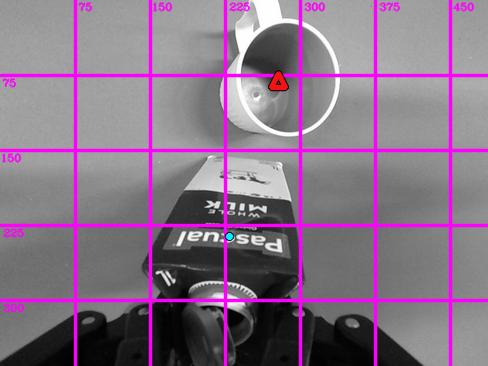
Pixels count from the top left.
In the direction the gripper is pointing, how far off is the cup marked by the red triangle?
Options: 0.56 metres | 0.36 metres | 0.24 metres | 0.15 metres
0.15 metres

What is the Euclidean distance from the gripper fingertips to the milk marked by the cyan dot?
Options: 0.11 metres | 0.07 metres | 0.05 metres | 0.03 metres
0.05 metres

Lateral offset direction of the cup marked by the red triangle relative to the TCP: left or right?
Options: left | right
right

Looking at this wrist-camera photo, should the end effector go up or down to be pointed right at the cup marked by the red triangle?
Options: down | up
up

